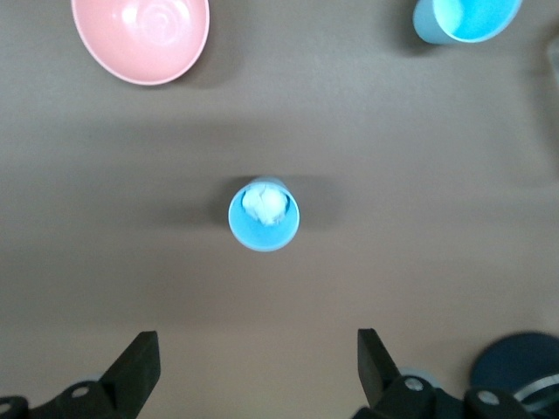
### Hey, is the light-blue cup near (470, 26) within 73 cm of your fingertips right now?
Yes.

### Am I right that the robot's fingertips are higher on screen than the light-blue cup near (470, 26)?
No.

